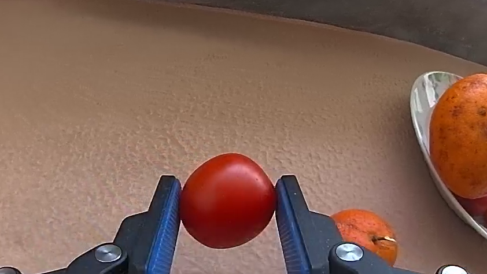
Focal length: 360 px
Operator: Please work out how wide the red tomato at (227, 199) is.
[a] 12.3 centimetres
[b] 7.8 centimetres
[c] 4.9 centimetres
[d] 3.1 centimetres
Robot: d
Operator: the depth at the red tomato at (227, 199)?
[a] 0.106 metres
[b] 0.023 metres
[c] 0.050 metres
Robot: a
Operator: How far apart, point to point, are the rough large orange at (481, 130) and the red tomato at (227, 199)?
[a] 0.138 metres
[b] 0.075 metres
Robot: a
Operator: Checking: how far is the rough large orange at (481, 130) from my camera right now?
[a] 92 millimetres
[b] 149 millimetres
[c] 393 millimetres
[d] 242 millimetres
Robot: b
